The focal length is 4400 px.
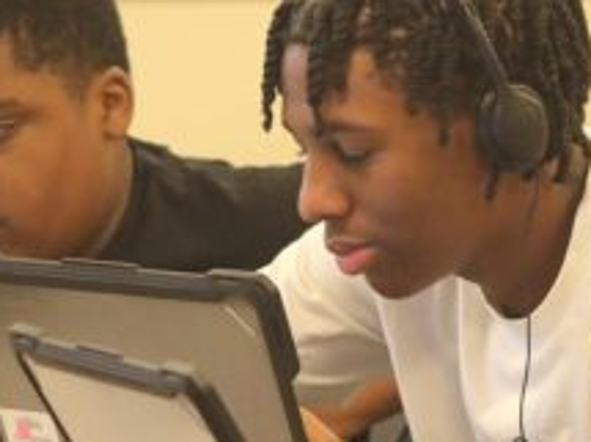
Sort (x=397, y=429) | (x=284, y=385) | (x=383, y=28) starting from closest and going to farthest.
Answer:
(x=284, y=385) → (x=383, y=28) → (x=397, y=429)

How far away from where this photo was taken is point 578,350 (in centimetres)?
348

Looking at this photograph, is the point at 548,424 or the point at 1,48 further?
the point at 1,48

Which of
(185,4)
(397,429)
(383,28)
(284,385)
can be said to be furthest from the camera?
(185,4)

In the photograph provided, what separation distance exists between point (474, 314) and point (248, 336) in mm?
895

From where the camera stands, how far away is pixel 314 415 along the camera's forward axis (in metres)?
4.00

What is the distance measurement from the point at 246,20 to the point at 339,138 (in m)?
3.14

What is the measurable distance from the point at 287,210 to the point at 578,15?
1.12 metres

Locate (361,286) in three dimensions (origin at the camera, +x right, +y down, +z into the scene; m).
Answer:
(0.06, 0.06, 4.10)

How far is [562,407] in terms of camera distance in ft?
11.5

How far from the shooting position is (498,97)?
3420 mm

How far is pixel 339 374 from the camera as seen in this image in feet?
13.8

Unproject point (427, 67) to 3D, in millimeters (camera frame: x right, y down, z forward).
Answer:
(103, -120, 3433)

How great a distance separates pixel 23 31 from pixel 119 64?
0.18 metres

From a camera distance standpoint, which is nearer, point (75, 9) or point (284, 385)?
point (284, 385)

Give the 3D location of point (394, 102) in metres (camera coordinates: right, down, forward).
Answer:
(0.08, -0.09, 3.43)

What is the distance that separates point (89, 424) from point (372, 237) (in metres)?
0.81

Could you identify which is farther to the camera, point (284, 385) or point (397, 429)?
point (397, 429)

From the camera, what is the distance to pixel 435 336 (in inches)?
151

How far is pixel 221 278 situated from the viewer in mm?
2831

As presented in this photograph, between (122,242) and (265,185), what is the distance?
0.28 meters

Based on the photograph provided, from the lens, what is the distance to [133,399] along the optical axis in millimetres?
2523

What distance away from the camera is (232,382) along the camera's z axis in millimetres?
2912
